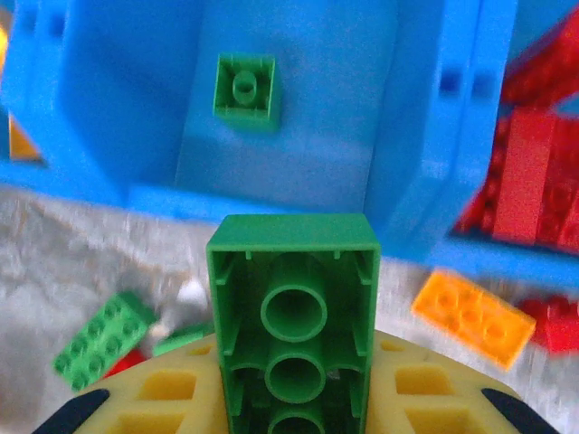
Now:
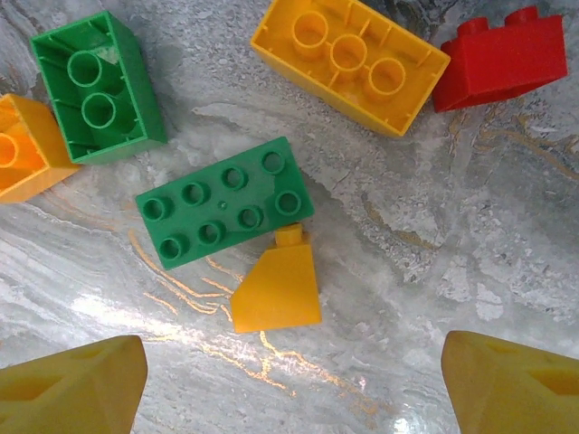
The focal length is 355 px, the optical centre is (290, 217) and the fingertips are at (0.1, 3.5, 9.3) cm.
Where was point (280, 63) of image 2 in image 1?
[426, 318]
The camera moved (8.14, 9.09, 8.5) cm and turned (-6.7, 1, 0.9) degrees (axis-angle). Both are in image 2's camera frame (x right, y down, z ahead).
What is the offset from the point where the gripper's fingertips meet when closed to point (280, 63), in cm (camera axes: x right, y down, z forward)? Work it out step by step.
Same point in image 1: (426, 318)
Lens distortion: small
Corrected for the turn = (426, 318) rotated by (6.7, -1, -0.9) degrees = (417, 272)
Disparity in y = 272 - 63 = 209 px
Pixels from centre = 272 - 217 = 55 px
Depth = (focal length * move down - pixels from centre * move ahead) / disparity = (355 * 9.09 - 55 * 8.5) / 209 = (3226.95 - 467.5) / 209 = 2759.45 / 209 = 13.2 cm
Right of the camera = (x - centre x) * depth / focal length = (280 - 290) * 13.2 / 355 = -0.4 cm
Down from the camera = (y - centre y) * depth / focal length = (63 - 217) * 13.2 / 355 = -5.7 cm
From the fingertips = (right, down, depth) - fingertips = (-0.4, -5.7, 13.2) - (0.1, 3.5, 9.3) = (-0.5, -9.2, 3.9) cm
Between the fingers? no
